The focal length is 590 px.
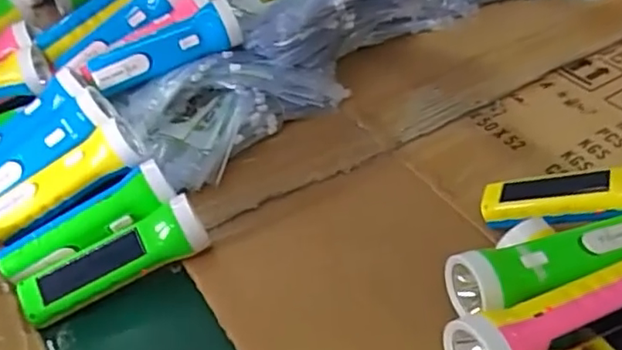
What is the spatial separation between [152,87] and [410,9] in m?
0.344

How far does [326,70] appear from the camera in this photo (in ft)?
2.365

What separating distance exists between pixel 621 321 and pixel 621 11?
1.742ft

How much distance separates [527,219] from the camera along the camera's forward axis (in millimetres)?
516

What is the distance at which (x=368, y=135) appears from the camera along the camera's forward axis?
0.660 m

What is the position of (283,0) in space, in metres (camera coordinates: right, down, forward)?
(-0.032, -0.203, 0.680)

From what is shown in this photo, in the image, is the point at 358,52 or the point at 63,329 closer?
the point at 63,329

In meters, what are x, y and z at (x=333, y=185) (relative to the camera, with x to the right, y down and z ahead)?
(0.023, 0.011, 0.611)

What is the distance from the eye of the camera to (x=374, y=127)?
2.208 ft

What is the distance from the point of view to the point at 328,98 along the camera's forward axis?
695mm

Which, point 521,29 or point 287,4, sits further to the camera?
point 521,29

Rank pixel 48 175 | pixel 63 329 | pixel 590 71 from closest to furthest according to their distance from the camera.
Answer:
pixel 63 329, pixel 48 175, pixel 590 71

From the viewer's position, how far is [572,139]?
2.090 ft

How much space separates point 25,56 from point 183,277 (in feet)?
1.129

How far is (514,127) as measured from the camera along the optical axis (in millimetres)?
662

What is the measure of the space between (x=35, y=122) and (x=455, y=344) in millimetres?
479

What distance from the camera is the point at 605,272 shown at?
425 mm

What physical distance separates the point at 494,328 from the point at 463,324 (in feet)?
0.062

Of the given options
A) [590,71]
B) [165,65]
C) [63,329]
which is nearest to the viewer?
[63,329]

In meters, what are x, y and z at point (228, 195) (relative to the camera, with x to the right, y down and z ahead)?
(-0.083, 0.020, 0.590)

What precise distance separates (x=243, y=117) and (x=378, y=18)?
0.221m

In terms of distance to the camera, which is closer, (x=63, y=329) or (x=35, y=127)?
(x=63, y=329)

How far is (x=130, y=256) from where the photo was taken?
52.1 cm
